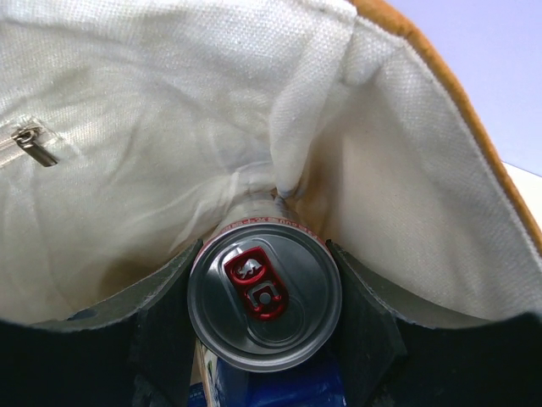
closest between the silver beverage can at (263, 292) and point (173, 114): silver beverage can at (263, 292)
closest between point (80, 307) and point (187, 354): point (187, 354)
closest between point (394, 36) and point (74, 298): point (394, 36)
